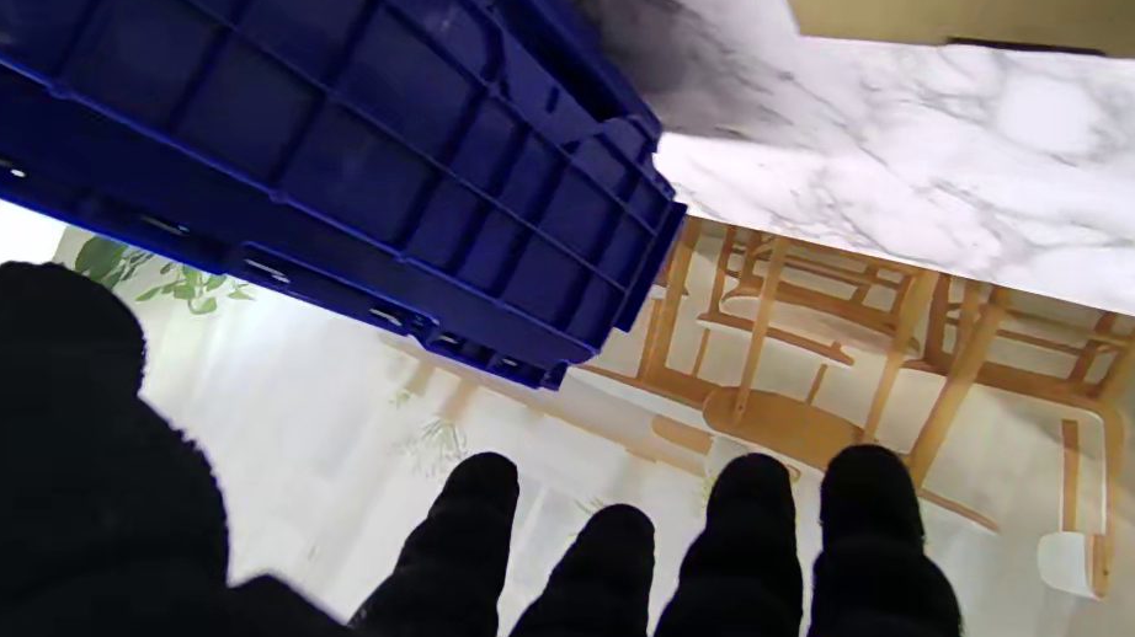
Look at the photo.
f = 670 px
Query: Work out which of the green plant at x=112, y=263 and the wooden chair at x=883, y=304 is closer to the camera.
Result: wooden chair
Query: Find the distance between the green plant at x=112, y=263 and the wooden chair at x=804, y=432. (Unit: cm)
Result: 89.2
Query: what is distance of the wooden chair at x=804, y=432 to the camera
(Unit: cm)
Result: 64.3
